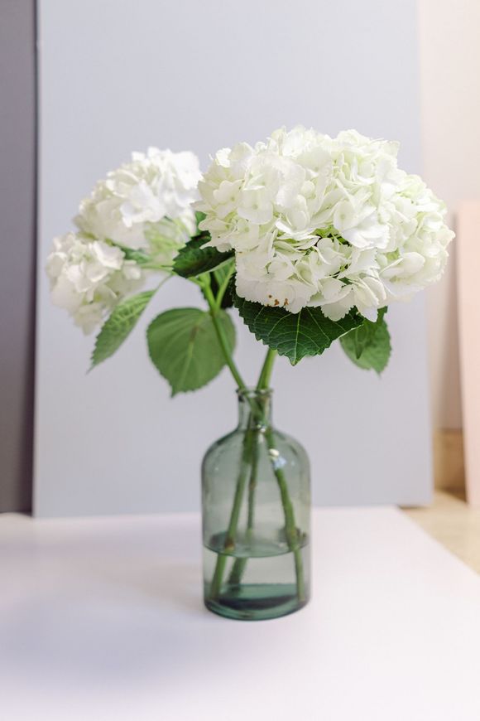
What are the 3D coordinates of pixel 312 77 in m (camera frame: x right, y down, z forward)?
(0.12, -0.49, 1.23)

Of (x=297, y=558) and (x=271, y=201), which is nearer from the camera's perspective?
(x=271, y=201)

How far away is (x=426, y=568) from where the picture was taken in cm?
96

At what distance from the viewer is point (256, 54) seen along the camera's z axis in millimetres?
1220

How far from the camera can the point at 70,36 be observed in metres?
1.19

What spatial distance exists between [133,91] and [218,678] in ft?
3.05

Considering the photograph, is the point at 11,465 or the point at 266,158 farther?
the point at 11,465

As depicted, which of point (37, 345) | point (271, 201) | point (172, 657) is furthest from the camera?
point (37, 345)

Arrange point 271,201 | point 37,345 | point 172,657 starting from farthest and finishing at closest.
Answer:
point 37,345 > point 172,657 > point 271,201

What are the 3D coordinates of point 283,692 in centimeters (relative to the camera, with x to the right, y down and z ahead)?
(4, 31, 67)

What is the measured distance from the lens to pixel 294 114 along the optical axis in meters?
1.23

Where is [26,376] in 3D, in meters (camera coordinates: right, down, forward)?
(-0.37, 0.03, 1.22)

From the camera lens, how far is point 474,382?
1244 millimetres

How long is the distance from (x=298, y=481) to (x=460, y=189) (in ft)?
2.50

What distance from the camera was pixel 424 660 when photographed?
0.72m

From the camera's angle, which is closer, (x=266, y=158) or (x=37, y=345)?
(x=266, y=158)

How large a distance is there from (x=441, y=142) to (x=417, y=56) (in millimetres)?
164

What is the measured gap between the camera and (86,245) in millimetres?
791

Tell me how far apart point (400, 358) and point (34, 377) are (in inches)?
25.1

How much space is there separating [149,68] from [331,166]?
0.71 metres

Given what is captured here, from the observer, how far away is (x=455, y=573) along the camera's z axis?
940 mm

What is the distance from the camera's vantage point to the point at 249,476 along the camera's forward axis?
0.80 metres

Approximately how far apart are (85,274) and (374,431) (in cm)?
67
